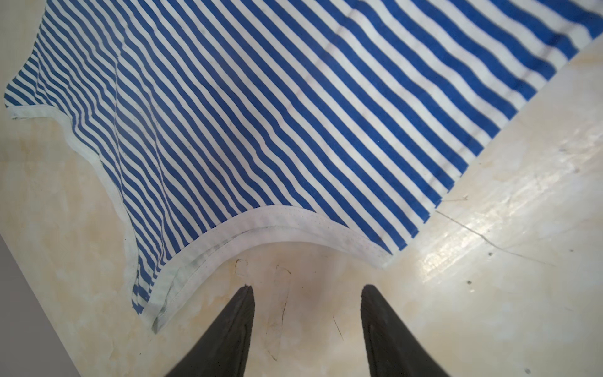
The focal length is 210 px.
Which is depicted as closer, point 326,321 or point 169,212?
point 326,321

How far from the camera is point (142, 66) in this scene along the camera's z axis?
171mm

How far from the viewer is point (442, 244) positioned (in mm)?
113

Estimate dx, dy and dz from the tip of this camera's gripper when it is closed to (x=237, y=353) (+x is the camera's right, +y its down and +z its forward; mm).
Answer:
(-25, 11, -15)

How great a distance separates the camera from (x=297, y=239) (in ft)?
0.461

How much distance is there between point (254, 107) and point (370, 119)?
7.5cm

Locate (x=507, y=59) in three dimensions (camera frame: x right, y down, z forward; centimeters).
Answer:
(9.3, -5.3, 9.6)

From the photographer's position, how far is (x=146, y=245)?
7.54 inches

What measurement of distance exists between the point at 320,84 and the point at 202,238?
139 mm

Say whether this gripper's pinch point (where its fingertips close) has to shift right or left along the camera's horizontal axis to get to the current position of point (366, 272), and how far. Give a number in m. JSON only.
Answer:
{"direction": "right", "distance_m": 0.038}

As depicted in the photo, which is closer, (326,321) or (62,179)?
(326,321)

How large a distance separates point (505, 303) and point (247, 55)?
0.645ft

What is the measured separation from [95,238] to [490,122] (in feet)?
1.103

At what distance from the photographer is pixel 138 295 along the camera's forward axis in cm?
20.3

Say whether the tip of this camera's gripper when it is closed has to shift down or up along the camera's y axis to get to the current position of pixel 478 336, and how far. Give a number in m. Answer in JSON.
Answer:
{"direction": "down", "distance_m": 0.026}

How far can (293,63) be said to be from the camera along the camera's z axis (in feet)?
0.423

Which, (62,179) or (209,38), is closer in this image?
(209,38)

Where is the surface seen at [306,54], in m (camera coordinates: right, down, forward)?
(0.002, -0.071, 0.126)

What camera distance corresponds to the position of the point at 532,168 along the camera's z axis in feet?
0.319

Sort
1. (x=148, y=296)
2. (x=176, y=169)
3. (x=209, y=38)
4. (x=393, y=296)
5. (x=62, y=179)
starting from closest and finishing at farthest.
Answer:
(x=393, y=296) < (x=209, y=38) < (x=176, y=169) < (x=148, y=296) < (x=62, y=179)

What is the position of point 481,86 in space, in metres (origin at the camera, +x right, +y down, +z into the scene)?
(0.085, -0.043, 0.100)

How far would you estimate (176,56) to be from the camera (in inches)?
6.22

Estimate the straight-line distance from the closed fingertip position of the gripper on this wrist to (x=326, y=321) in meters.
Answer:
0.059

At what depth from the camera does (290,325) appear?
149 mm

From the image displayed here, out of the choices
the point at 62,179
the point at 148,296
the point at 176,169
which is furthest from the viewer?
the point at 62,179

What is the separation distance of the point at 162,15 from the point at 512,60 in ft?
0.726

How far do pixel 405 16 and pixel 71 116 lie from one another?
301 millimetres
